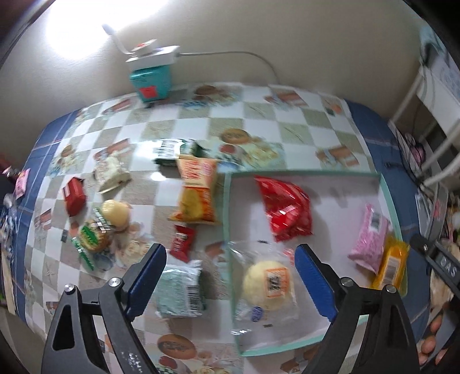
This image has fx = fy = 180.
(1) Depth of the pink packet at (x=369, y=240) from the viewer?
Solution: 18.3 centimeters
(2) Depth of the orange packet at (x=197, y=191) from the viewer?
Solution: 21.0 centimeters
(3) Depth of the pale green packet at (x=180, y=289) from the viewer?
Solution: 17.1 centimeters
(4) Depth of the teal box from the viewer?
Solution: 29.3 centimeters
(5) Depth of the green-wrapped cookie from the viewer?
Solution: 19.6 centimeters
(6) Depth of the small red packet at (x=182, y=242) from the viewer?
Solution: 20.8 centimeters
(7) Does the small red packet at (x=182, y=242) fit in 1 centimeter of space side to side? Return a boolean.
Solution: false
